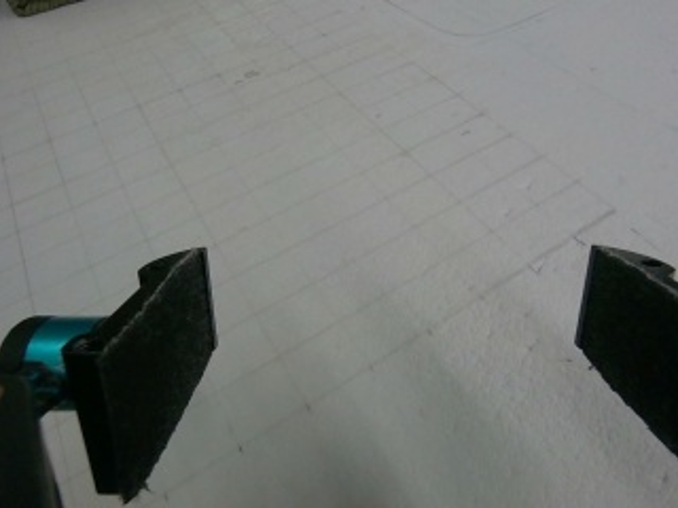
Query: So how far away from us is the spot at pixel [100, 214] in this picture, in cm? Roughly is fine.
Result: 21 centimeters
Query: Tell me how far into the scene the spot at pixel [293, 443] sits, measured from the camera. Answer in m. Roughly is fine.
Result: 0.14 meters
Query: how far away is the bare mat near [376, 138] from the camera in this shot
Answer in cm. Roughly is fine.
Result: 22 centimeters
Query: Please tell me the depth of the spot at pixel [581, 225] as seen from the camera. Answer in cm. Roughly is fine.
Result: 18 centimeters
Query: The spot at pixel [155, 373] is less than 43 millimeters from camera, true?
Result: no
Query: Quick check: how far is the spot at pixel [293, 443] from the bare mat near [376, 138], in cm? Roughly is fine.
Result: 14 centimeters
